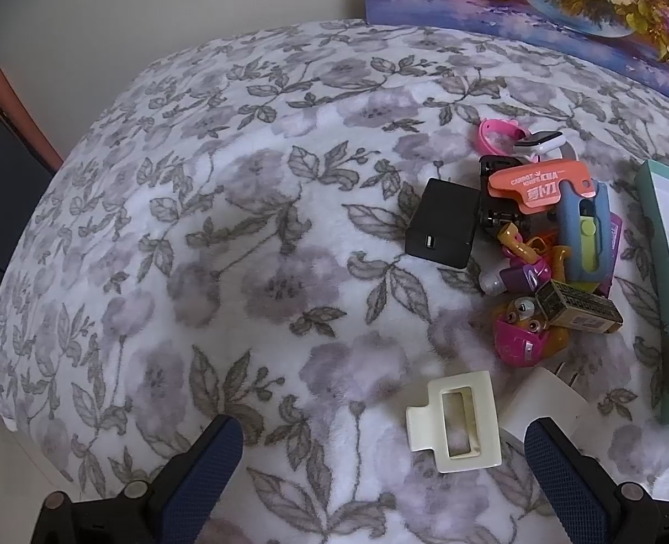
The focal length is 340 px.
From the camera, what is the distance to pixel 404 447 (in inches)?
6.76

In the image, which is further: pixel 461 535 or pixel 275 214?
pixel 275 214

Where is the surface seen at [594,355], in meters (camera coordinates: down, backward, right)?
(0.050, -0.169, 0.169)

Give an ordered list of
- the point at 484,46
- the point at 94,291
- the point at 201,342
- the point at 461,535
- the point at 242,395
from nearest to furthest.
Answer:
the point at 461,535, the point at 242,395, the point at 201,342, the point at 94,291, the point at 484,46

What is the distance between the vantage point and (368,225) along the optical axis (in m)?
0.25

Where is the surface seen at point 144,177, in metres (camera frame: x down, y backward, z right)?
(-0.117, -0.344, -0.225)

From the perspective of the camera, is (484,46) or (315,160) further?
(484,46)

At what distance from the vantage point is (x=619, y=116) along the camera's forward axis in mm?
260

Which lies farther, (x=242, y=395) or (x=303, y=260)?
(x=303, y=260)

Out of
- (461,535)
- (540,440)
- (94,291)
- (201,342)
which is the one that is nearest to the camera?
(540,440)

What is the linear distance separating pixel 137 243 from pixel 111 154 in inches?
9.23

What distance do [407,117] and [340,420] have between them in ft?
0.88

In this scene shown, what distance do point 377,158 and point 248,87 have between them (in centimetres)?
23.6

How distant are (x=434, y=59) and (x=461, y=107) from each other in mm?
120

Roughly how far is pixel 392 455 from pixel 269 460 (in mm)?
76

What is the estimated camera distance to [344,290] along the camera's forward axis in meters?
0.23

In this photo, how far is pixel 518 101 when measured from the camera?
288 millimetres

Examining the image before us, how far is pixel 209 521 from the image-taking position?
16.9 centimetres

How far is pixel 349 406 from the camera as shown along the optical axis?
19.0 centimetres

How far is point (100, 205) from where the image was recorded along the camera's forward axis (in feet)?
1.15

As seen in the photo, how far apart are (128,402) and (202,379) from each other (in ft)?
0.26

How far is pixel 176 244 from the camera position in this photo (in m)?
0.28

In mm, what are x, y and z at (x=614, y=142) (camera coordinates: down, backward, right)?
(-151, -246, 282)
